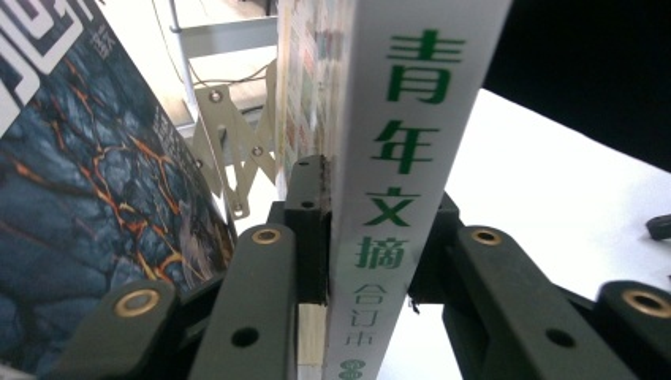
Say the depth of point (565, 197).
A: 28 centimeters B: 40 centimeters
B
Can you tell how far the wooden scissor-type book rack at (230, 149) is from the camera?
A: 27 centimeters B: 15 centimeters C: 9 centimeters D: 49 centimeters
A
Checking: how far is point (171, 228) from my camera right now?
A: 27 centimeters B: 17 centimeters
B
